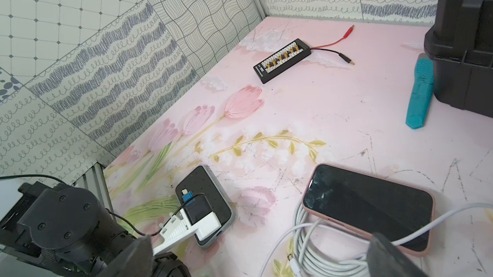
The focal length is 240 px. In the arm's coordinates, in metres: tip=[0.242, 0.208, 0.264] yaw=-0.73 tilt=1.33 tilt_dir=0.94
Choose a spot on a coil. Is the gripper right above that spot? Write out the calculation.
Coil: pixel (319, 260)
Where the gripper would land: below the image
Gap right in the image: about -0.015 m
Gap up in the image: about 0.077 m
Image right, in the arm's axes = (cos(yaw), sin(yaw)) = (cos(-0.73), sin(-0.73)) = (0.745, -0.667)
Image up, in the arm's axes = (-sin(yaw), cos(yaw)) = (0.667, 0.745)
Move = gap right * image right + gap up * image up = -0.015 * (0.745, -0.667) + 0.077 * (0.667, 0.745) = (0.040, 0.067) m
Goal = tip + move = (0.242, 0.208) + (0.040, 0.067) = (0.282, 0.275) m
Length of the move = sqrt(0.040^2 + 0.067^2) = 0.078 m
Lined up (within 0.02 m)? 0.078 >= 0.02, so no
